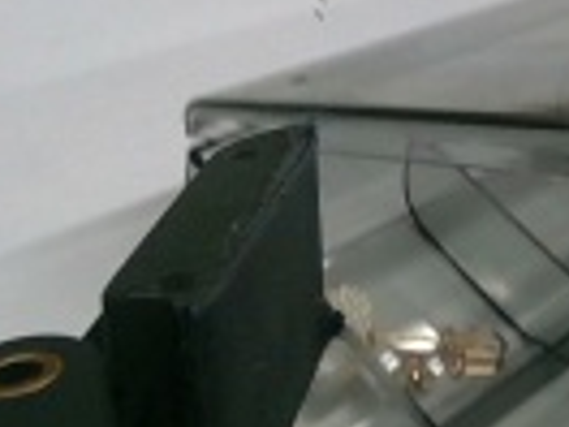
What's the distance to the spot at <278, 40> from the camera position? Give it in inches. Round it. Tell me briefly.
The spot at <278, 40> lies at roughly 11in from the camera.
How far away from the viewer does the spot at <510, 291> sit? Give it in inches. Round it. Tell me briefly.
From the lens, the spot at <510, 291> is about 9in away.
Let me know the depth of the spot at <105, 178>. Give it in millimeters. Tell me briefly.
The distance between the lens and the spot at <105, 178> is 224mm.
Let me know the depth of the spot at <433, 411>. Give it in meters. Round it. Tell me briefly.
The spot at <433, 411> is at a depth of 0.19m.
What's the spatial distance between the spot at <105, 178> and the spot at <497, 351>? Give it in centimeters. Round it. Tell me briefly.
The straight-line distance between the spot at <105, 178> and the spot at <497, 351> is 10cm.
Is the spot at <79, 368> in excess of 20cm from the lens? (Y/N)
N.
